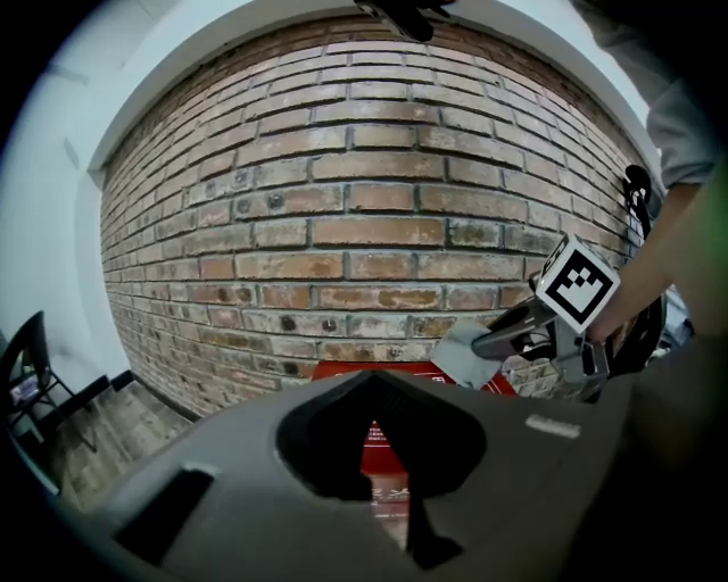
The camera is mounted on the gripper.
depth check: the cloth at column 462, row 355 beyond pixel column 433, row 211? nope
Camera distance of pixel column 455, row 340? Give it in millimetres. The camera is 239 mm from pixel column 455, row 340.
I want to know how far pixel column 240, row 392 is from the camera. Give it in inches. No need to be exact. Approximately 16 in.
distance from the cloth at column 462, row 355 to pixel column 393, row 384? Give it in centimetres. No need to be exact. Roughly 20 cm.
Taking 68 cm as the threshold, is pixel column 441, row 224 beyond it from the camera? nope
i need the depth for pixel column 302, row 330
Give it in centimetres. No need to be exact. Estimated at 33 cm.
